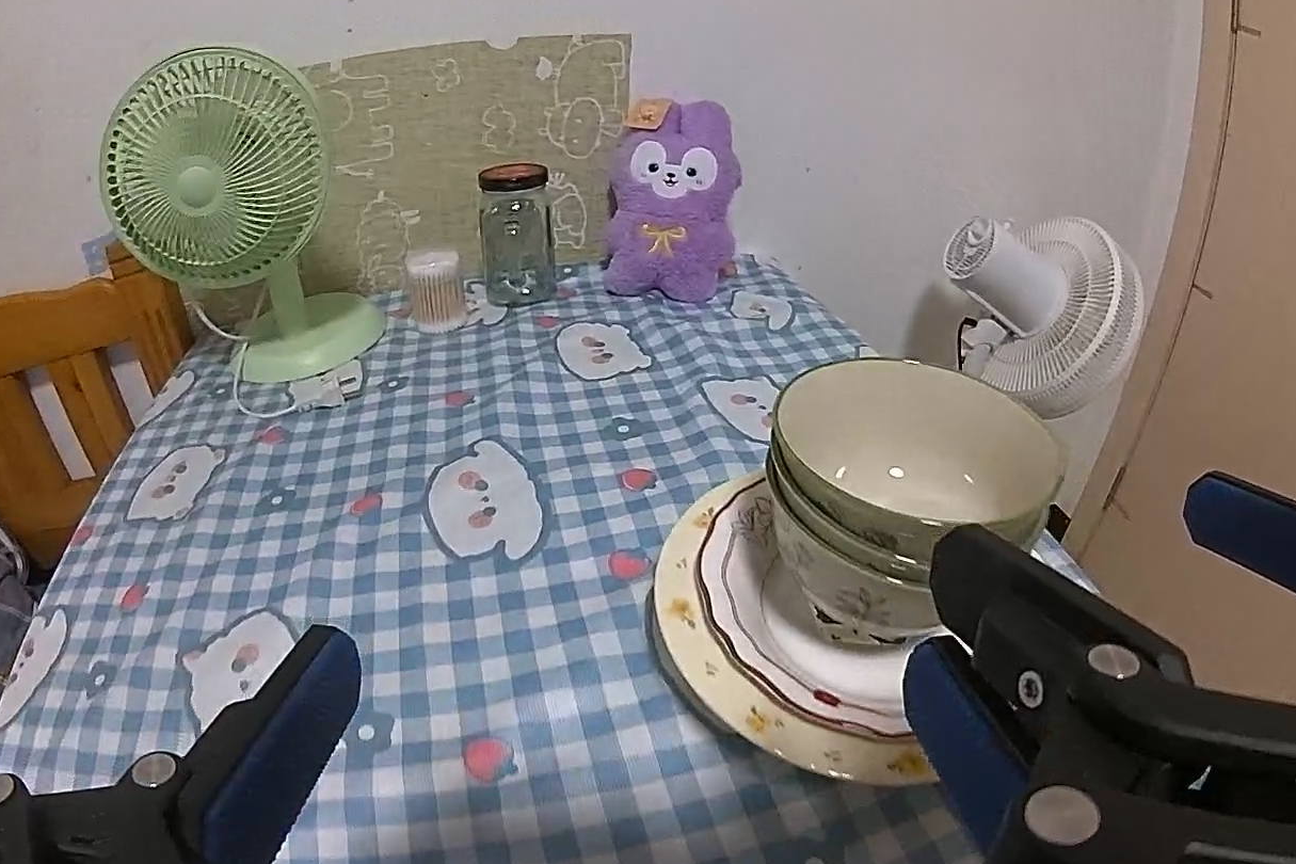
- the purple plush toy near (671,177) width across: 0.12 meters.
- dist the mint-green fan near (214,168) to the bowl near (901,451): 0.51 meters.
